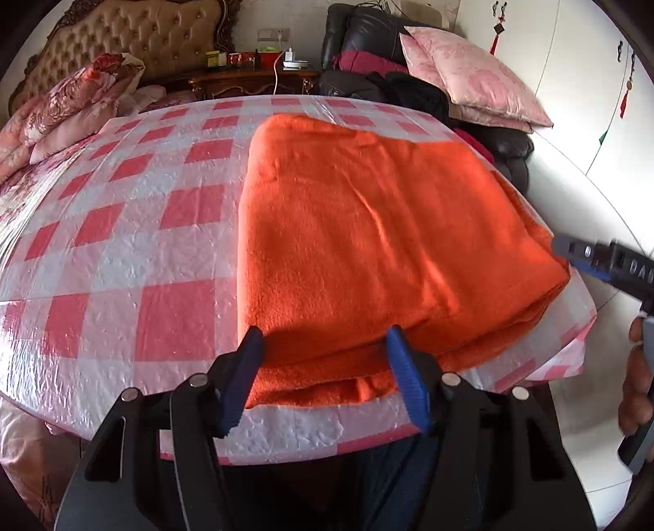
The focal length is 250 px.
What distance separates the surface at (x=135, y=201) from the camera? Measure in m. around 0.188 metres
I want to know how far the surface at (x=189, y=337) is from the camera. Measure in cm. around 12.6 centimetres
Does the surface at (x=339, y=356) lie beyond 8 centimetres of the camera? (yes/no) yes
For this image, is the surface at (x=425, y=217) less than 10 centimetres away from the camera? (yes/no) no
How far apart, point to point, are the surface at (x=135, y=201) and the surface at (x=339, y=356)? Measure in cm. around 23.1 centimetres
